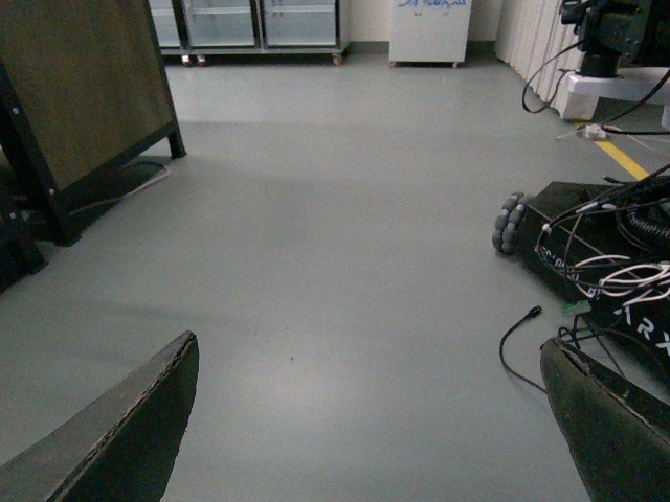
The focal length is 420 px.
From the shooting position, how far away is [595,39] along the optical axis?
2.469ft

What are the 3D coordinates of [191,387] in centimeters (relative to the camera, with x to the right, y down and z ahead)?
(-3.3, 3.0, 9.5)

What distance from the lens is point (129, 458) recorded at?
0.072 meters

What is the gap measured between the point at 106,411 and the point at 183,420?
2.3cm

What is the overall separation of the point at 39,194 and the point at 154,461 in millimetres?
1278

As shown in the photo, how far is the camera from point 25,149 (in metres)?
1.029

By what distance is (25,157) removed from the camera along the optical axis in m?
1.042

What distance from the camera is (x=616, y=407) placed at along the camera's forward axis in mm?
76

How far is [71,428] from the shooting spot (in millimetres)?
68

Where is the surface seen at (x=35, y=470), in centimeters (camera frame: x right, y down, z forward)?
(-4.4, 3.1, 6.0)

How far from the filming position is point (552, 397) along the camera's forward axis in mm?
95

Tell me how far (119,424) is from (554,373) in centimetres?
9.0

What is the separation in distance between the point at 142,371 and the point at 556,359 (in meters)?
0.089

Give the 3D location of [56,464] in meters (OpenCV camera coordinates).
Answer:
(-0.041, 0.031, 0.061)

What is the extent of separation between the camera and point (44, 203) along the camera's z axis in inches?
43.65

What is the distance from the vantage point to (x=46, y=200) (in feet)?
3.624
